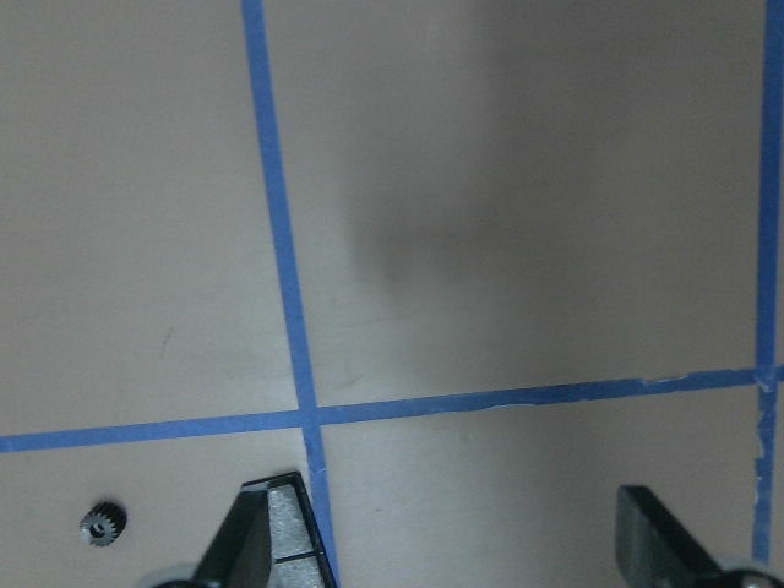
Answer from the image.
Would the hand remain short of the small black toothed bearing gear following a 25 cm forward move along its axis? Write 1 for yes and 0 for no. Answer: 0
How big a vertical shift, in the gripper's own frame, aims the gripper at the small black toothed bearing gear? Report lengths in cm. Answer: down 9.0
